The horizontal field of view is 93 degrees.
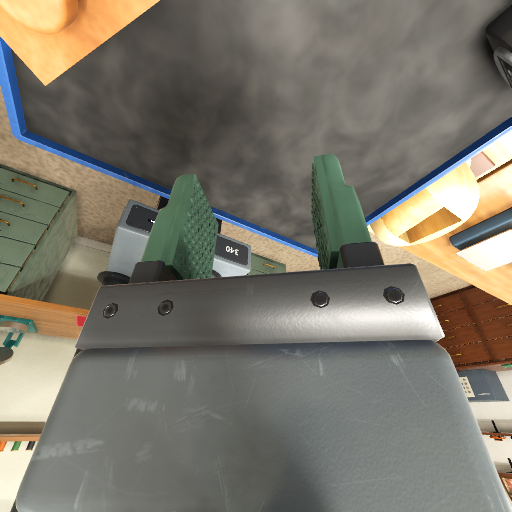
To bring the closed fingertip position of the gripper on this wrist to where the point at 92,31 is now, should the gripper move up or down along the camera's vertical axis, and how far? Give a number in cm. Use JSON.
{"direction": "up", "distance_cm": 7.5}

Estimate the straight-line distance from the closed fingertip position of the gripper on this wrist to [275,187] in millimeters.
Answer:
221

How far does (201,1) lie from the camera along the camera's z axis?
0.19 meters

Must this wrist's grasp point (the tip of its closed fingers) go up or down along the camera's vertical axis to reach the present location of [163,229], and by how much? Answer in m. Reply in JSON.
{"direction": "down", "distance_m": 0.021}

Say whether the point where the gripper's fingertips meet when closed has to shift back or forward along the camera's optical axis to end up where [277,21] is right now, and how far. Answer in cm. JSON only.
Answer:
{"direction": "forward", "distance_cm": 6.8}

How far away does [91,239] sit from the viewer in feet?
6.73

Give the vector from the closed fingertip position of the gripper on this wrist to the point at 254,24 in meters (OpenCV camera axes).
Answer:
(-0.003, -0.157, 0.070)

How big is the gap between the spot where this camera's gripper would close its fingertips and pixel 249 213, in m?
0.26

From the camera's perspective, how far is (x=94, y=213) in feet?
5.86

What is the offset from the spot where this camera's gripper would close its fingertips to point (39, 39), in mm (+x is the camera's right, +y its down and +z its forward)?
(-107, -74, -9)

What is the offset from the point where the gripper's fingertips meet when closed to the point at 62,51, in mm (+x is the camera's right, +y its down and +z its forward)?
(-99, -71, -6)

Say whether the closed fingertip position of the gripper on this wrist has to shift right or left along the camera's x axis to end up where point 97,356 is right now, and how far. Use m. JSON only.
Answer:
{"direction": "left", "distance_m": 0.043}

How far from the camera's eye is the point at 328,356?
0.05m

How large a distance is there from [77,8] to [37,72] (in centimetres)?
5.3

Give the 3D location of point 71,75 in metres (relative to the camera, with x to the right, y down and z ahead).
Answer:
(-0.175, -0.171, 0.230)

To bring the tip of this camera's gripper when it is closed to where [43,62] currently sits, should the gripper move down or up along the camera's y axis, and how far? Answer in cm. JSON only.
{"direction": "up", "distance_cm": 6.9}

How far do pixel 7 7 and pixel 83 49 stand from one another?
0.107 ft

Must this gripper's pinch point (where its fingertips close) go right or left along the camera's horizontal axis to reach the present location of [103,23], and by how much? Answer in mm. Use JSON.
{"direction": "left", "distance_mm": 72}

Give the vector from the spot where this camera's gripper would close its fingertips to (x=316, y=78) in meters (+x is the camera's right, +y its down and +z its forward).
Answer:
(0.056, -0.135, 0.101)
